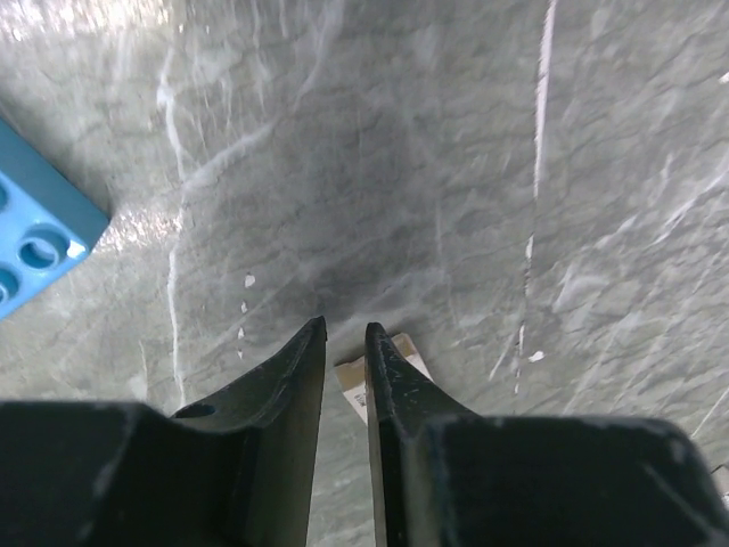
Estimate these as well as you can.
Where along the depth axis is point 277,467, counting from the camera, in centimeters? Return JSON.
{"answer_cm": 6.6}
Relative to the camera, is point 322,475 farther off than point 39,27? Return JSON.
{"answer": true}
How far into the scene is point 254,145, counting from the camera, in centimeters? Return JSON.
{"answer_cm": 12.4}
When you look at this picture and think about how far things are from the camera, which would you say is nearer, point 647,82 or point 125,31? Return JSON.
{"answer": "point 125,31"}
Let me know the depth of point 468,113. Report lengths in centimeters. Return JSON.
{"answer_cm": 13.4}
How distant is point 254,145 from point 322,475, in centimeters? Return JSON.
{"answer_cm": 14.8}
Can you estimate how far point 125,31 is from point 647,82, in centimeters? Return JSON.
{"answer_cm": 15.4}
